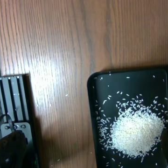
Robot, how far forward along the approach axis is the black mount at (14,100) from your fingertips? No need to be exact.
Approximately 22 cm
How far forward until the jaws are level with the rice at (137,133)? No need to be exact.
Approximately 20 cm
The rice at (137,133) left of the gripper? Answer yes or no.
No
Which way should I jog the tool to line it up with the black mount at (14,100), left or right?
Left
